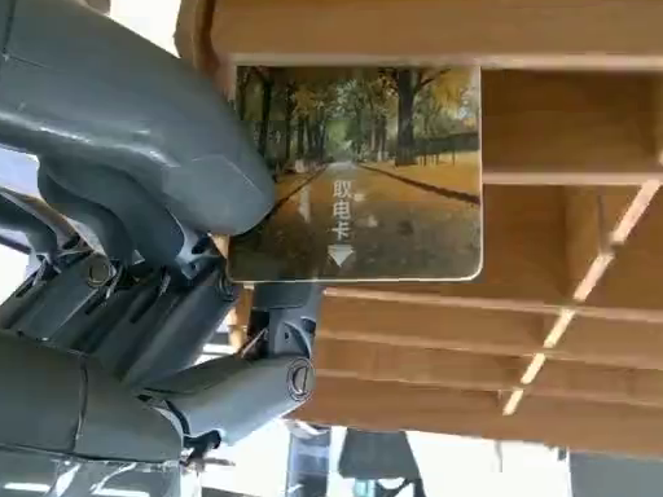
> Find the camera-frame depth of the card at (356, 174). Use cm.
12
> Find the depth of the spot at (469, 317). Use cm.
19
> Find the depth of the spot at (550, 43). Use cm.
10
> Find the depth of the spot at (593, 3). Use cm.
11
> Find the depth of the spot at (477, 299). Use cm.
17
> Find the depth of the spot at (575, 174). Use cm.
13
